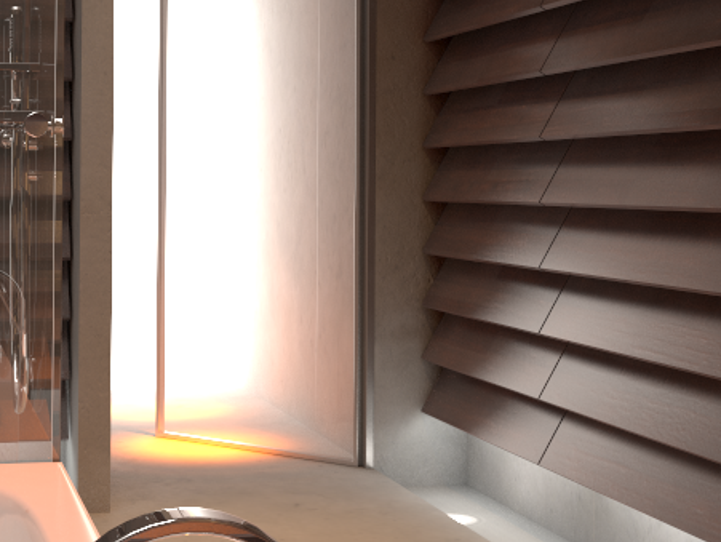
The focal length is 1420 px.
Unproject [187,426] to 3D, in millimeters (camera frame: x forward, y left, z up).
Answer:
(5552, 675, -604)

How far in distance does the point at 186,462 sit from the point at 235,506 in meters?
0.70

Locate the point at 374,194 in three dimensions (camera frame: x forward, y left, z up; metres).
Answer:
(5.06, -0.05, 0.27)

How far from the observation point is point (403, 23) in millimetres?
5054

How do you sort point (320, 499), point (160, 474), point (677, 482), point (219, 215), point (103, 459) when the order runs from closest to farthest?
point (677, 482)
point (103, 459)
point (320, 499)
point (160, 474)
point (219, 215)

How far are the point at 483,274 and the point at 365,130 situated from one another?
2.31 ft

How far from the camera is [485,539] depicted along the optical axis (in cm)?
415

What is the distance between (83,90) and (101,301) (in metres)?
0.65

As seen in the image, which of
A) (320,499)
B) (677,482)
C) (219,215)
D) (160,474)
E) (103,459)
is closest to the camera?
(677,482)

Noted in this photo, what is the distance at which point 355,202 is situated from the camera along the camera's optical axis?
5084 millimetres

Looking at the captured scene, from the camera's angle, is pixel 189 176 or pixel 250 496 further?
pixel 189 176

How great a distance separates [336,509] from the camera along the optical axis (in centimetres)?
447

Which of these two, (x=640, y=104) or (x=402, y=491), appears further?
(x=402, y=491)

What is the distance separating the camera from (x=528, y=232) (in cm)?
438

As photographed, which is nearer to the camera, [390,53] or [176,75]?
[390,53]

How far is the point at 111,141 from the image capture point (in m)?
4.27

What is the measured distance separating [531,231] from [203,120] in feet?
5.32

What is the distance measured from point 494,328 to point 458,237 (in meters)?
0.35

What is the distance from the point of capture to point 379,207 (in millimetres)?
5068

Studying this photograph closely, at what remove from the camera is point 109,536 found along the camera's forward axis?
3.43 feet

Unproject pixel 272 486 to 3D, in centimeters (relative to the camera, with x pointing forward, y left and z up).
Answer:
(477, 30, -71)

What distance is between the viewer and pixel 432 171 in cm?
512

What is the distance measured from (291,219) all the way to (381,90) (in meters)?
0.59
